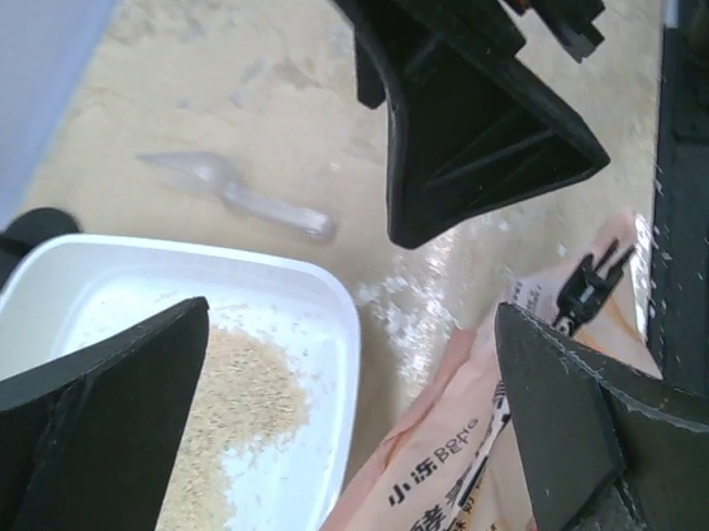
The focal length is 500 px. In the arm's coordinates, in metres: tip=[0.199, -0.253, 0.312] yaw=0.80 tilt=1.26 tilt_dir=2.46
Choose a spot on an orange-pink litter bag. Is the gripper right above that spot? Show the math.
Orange-pink litter bag: pixel (450, 449)
Going straight down, the gripper lands at: (444, 385)
Offset right in the picture ≈ 0.006 m
Offset up in the picture ≈ -0.039 m
Picture right, in the arm's axes = (cos(yaw), sin(yaw)) = (cos(0.80), sin(0.80)) = (0.697, 0.717)
Picture up, in the arm's axes = (-sin(yaw), cos(yaw)) = (-0.717, 0.697)
Move = offset right × picture right + offset up × picture up = 0.006 × (0.697, 0.717) + (-0.039) × (-0.717, 0.697) = (0.032, -0.023) m
Target = tip + move = (0.199, -0.253) + (0.032, -0.023) = (0.231, -0.276) m
Length of the move = √(0.032² + (-0.023)²) = 0.039 m
Lined up (within 0.02 m)? 0.039 ≥ 0.02, so no
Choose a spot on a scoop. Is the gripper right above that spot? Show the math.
Scoop: pixel (194, 171)
Going straight down, the gripper lands at: (444, 385)
Offset right in the picture ≈ -0.265 m
Offset up in the picture ≈ 0.235 m
Picture right, in the arm's axes = (cos(yaw), sin(yaw)) = (cos(0.80), sin(0.80)) = (0.697, 0.717)
Picture up, in the arm's axes = (-sin(yaw), cos(yaw)) = (-0.717, 0.697)
Move = offset right × picture right + offset up × picture up = -0.265 × (0.697, 0.717) + 0.235 × (-0.717, 0.697) = (-0.353, -0.026) m
Target = tip + move = (0.199, -0.253) + (-0.353, -0.026) = (-0.154, -0.279) m
Length of the move = √((-0.353)² + (-0.026)²) = 0.354 m
Lined up (within 0.02 m)? 0.354 ≥ 0.02, so no
